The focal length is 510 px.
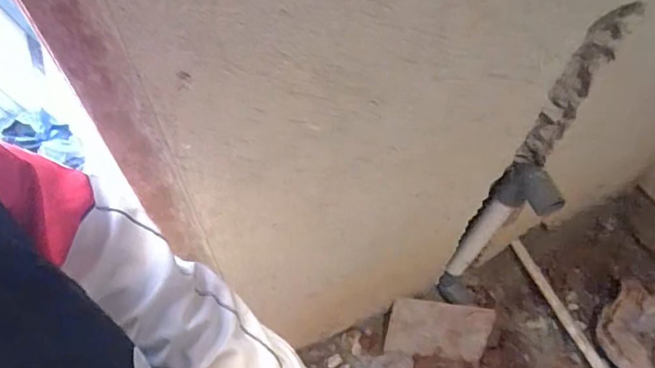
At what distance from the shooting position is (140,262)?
0.376 metres

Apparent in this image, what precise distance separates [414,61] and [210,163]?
0.228 m

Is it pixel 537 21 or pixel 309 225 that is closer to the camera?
pixel 537 21

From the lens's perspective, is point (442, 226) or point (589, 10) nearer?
point (589, 10)

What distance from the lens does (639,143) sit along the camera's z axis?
1065 millimetres

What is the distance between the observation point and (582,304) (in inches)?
54.86

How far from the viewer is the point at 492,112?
2.233 feet

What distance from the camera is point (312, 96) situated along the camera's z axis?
48.4 cm

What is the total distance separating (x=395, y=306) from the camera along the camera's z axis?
126.4cm

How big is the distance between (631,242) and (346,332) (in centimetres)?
86.1

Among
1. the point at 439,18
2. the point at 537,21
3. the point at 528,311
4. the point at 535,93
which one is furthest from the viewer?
the point at 528,311

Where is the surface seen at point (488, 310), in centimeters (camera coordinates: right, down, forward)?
(40.2, 31.7, 126.8)

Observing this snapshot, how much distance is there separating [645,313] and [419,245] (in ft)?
2.438

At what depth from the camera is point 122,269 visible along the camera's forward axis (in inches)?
14.55

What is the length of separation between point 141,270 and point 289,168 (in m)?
0.233

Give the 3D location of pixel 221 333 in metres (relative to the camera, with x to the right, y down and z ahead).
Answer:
(-0.084, 0.118, 0.398)

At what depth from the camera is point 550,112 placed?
0.838m

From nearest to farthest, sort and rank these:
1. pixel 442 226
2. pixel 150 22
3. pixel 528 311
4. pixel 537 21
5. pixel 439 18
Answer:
pixel 150 22 → pixel 439 18 → pixel 537 21 → pixel 442 226 → pixel 528 311

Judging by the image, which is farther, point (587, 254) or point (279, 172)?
point (587, 254)

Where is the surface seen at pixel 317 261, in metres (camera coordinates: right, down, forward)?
(-0.017, 0.126, 0.823)

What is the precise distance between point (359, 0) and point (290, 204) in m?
0.289

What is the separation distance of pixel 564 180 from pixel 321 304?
61.8cm

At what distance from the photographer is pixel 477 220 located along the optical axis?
1.022m
